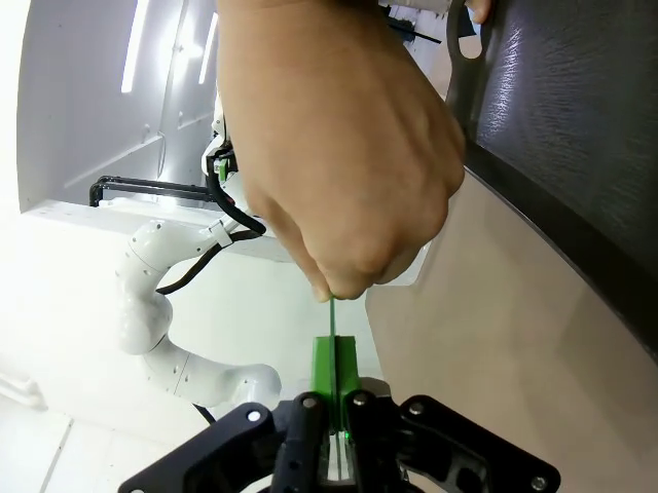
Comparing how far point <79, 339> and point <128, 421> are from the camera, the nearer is point <79, 339>.
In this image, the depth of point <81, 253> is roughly 5.6 ft.
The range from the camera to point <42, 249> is 5.5 ft.
